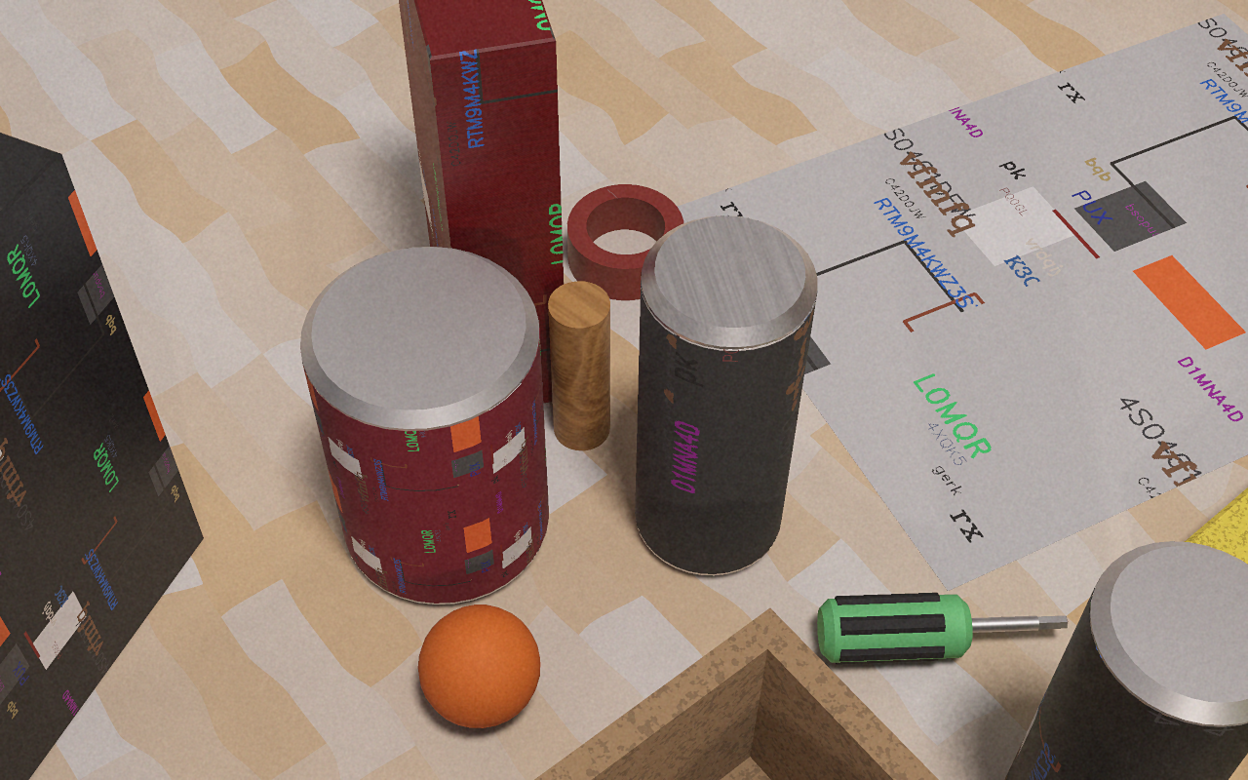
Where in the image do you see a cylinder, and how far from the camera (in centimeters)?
(580, 364), 55.4 centimeters

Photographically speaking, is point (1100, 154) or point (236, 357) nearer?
point (236, 357)

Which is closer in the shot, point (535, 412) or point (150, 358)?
point (535, 412)

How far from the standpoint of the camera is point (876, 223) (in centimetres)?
66.9

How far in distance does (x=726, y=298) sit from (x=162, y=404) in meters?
0.254

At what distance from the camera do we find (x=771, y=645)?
0.460 metres

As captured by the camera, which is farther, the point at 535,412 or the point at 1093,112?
the point at 1093,112

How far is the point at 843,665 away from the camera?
0.540 metres

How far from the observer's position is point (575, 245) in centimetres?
63.4

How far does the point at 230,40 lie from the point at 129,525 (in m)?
0.305

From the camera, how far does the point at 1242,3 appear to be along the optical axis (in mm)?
762

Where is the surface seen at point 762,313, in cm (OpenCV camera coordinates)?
(4.0, -2.2, 46.1)

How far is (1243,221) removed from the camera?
0.671m

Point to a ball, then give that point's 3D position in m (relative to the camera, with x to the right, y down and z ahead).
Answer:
[479, 666], at (-0.045, 0.087, 0.497)

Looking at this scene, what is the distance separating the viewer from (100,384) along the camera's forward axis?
0.474m

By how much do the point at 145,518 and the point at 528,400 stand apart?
0.139 metres

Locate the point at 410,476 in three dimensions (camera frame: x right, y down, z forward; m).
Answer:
(-0.066, 0.027, 0.488)

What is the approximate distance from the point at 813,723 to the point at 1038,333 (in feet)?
0.778

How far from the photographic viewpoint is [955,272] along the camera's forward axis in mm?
652
